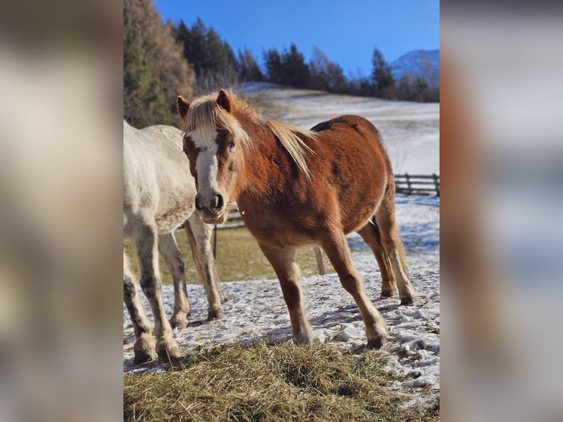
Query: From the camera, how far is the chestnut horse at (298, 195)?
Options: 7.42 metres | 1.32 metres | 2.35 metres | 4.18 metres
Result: 2.35 metres
